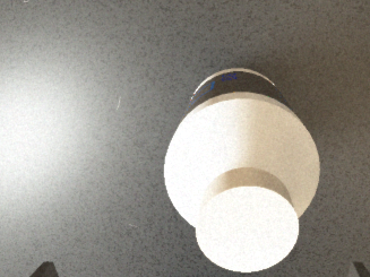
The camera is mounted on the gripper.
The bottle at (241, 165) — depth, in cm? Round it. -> The depth is 11 centimeters.
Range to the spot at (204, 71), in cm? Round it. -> Roughly 21 centimeters from the viewpoint.
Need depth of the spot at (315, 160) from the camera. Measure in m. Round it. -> That's 0.13 meters.
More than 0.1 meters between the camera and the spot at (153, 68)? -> Yes
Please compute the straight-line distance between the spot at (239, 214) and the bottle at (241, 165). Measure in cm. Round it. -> Just about 2 centimeters.
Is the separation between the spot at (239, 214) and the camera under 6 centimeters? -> No
